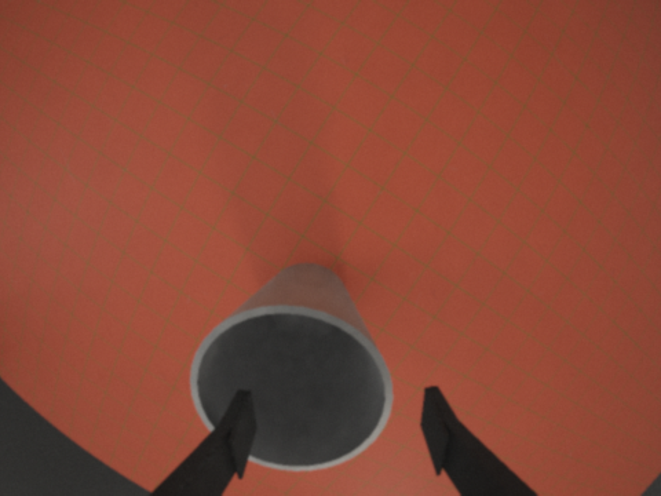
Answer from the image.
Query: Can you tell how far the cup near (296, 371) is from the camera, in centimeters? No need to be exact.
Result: 21 cm
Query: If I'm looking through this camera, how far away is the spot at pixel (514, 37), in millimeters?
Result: 205 mm
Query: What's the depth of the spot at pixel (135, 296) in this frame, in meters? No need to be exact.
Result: 0.24 m
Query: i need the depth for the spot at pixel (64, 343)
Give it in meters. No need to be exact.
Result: 0.25 m
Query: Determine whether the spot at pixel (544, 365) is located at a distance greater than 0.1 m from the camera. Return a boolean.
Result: true
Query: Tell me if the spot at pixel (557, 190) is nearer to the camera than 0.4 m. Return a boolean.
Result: true
